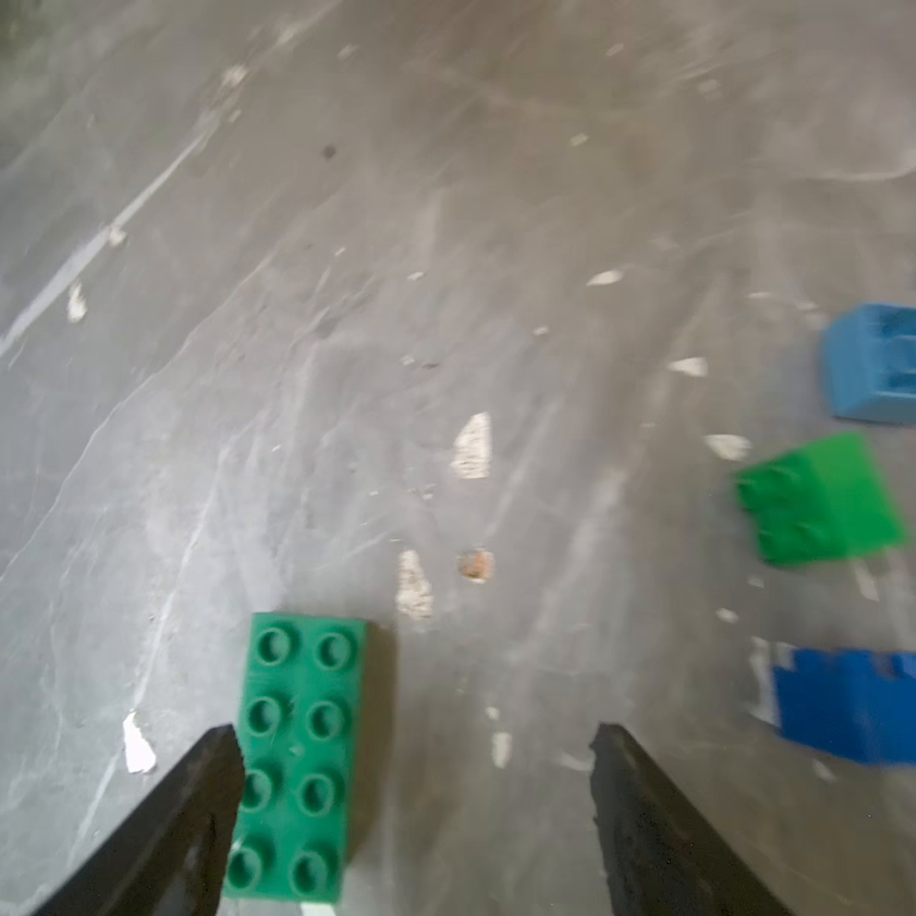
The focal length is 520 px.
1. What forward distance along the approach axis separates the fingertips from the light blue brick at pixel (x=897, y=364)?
101 mm
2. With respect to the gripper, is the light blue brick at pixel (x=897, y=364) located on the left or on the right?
Right
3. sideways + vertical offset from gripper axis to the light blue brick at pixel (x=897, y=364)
Right: 157 mm, then up: 40 mm
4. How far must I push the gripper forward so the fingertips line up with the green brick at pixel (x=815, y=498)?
66 mm
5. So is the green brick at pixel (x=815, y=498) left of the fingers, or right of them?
Right
